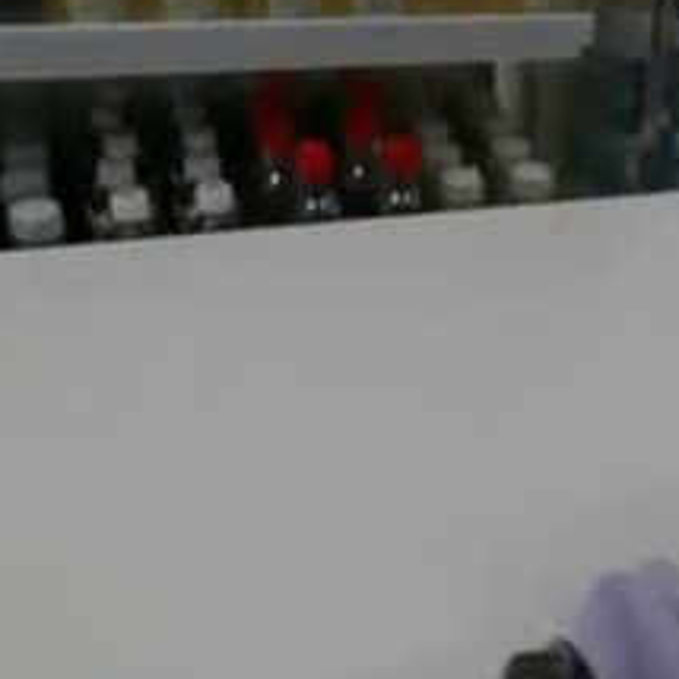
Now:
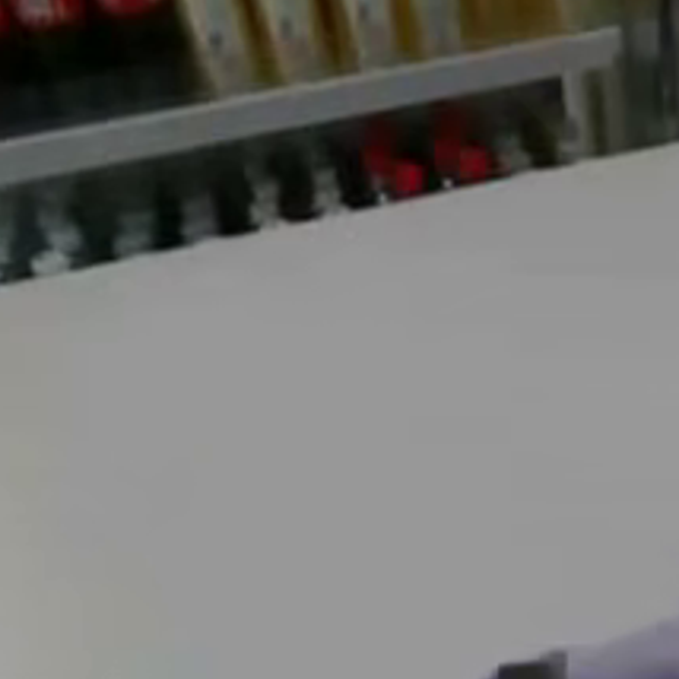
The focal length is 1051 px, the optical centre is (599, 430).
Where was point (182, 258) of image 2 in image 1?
[0, 271]
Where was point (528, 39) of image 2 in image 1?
[482, 10]
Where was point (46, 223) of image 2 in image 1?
out of view
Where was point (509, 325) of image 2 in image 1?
[584, 477]
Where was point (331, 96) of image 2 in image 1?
[223, 42]
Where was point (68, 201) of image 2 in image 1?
out of view
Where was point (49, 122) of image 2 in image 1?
out of view
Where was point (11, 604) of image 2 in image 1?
out of view
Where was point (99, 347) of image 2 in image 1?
out of view
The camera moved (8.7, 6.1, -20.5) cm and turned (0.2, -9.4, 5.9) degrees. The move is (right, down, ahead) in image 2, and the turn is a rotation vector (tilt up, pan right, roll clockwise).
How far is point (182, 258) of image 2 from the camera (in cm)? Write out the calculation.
In image 1: (0, 271)
Lens distortion: too large to triangulate
Depth by eye: about 57.9 cm
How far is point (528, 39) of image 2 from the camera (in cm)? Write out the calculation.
In image 1: (482, 10)
Lens distortion: small
Without the rotation = (482, 10) rotated by (-0.2, 9.4, -5.9) degrees = (613, 23)
Disparity in x = 613 - 528 = 85 px
Pixels from centre = 613 - 599 = 14 px
Depth = (focal length * move right - pixels from centre * move ahead) / disparity = (1051 * 8.7 - 14 * (-20.5)) / 85 = (9143.7 - (-287)) / 85 = 9430.7 / 85 = 110.9 cm
